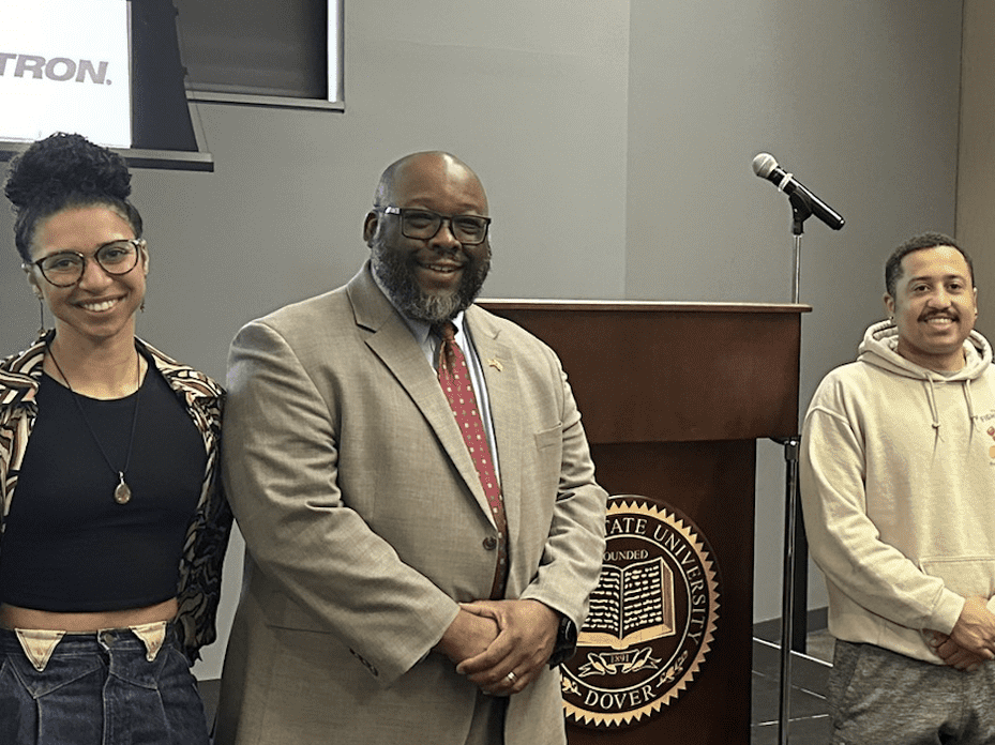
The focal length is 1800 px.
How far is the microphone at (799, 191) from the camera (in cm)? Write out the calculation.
Opposite edges: (755, 154), (841, 229)
Real size across the view ~ 20.4 cm
Apparent size = sqrt((841 - 755)**2 + (229 - 154)**2) = 114 px
Depth = focal length * real size / apparent size = 1800 * 20.4 / 114 = 322.1 cm
